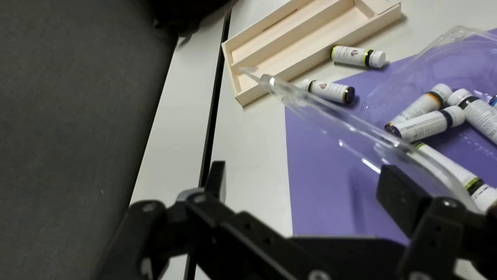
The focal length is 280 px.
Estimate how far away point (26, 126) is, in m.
0.43
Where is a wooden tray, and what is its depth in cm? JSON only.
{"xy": [285, 44], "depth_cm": 52.9}
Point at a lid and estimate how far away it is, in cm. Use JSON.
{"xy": [461, 93], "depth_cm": 30.6}
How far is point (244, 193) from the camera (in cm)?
41.0
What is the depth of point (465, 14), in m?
0.39
